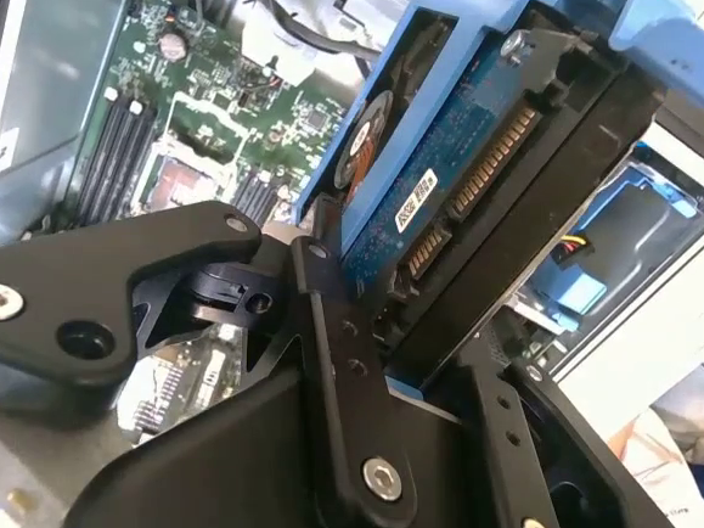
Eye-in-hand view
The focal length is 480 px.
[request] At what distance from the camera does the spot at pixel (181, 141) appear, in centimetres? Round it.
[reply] The depth is 42 centimetres.
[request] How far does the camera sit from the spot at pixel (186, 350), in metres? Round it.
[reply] It's roughly 0.51 metres from the lens.
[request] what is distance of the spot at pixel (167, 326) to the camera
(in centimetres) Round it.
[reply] That's 10 centimetres.
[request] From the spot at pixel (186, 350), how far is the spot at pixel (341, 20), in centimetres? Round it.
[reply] My estimate is 37 centimetres.
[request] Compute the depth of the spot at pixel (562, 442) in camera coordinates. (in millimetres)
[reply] That's 99 millimetres.
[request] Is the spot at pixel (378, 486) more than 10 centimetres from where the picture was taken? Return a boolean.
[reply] False
